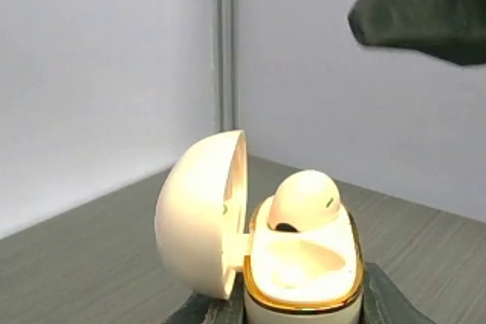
Prompt: Quick check: width of the white earbud seen at (x=306, y=204)?
Response: 15mm

Prompt: Tell me the distance between the camera and the white earbud seen at (x=306, y=204).
A: 613mm
B: 1345mm
C: 280mm
D: 128mm
Response: D: 128mm

Prompt: Find the real distance, not the image one, between the cream charging case seen at (x=303, y=277) and the white earbud seen at (x=306, y=204).
A: 42mm
B: 22mm
Response: B: 22mm

